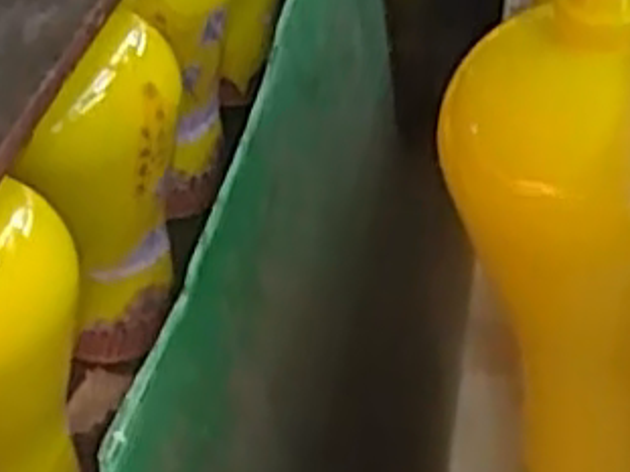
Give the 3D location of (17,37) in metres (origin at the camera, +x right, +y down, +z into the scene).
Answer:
(-0.105, -0.070, 0.442)

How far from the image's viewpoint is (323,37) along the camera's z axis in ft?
2.576

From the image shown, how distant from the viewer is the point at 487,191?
1.259 ft

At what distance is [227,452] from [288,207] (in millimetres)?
266

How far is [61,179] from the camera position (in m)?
0.559

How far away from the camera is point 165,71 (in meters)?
0.561

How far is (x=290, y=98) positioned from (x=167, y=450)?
32.0 cm

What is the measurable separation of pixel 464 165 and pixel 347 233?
459 mm

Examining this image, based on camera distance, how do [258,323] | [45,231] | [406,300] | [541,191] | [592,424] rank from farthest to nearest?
[406,300] → [258,323] → [45,231] → [592,424] → [541,191]

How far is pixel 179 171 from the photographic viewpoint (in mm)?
705

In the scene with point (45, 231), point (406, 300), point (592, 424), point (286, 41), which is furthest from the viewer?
point (406, 300)

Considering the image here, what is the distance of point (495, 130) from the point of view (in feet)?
1.261

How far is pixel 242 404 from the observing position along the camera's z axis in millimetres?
594

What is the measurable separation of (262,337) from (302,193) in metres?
0.208

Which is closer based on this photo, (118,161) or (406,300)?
(118,161)

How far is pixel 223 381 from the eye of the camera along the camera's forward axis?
0.576 m

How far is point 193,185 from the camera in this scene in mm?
724

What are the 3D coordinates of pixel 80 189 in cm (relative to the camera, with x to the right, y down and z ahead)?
(-10.5, -2.1, 56.4)

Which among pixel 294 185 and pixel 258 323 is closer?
pixel 258 323

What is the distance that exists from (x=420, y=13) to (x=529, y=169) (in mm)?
1204

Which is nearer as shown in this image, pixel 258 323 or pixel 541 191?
pixel 541 191

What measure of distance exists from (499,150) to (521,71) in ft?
0.081

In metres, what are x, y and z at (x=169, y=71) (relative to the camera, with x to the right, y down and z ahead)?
(-0.065, -0.073, 0.563)
